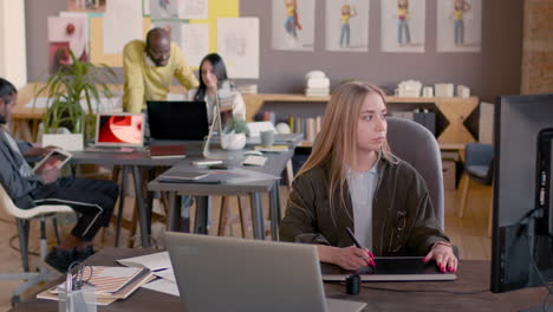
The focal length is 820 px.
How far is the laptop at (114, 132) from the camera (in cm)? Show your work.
Edge pixels: (95, 132), (144, 132)
Actual size ≈ 30.1 cm
Apparent size = 144 - 95 = 49 px
Distance = focal length · actual size / apparent size = 820 · 30.1 / 49 = 503.7 cm
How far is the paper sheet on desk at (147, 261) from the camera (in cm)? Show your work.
Edge pixels: (116, 261), (168, 252)
Actual size ≈ 14.2 cm
Apparent size = √((168 - 116)² + (261 - 252)²) = 53 px
Distance = focal length · actual size / apparent size = 820 · 14.2 / 53 = 219.7 cm
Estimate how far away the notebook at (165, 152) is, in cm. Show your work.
Edge pixels: (149, 151), (185, 151)
Actual size ≈ 20.6 cm
Apparent size = 185 - 149 = 36 px
Distance = focal length · actual size / apparent size = 820 · 20.6 / 36 = 469.2 cm
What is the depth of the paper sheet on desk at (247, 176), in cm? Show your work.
Edge pixels: (208, 170), (278, 178)
Actual size ≈ 34.2 cm
Apparent size = √((278 - 208)² + (178 - 170)²) = 70 px
Distance = focal length · actual size / apparent size = 820 · 34.2 / 70 = 400.6 cm
